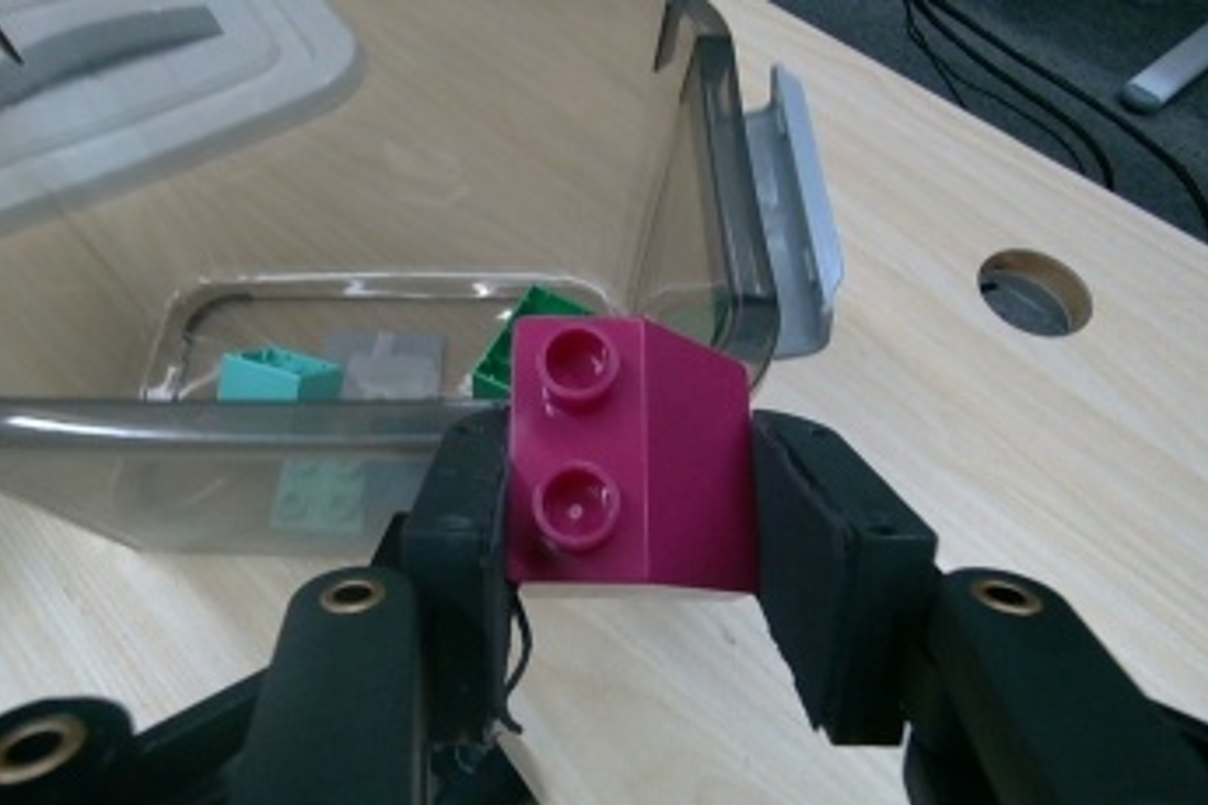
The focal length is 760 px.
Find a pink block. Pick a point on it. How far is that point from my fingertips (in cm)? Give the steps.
Where the fingertips would meet: at (629, 463), depth ≈ 11.2 cm
Pink block: at (639, 460), depth ≈ 8.9 cm
Forward = object depth − fingertip depth = 8.9 − 11.2 = -2.3 cm
Right of the fingertips ≈ -0.1 cm
Down from the fingertips ≈ -0.2 cm
Straight-line distance = √(forward² + right² + down²) = √((-2.3)² + (-0.1)² + (-0.2)²) = 2.3 cm
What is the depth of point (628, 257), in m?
0.307
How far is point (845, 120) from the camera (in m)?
0.394
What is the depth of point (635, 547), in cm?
8.7
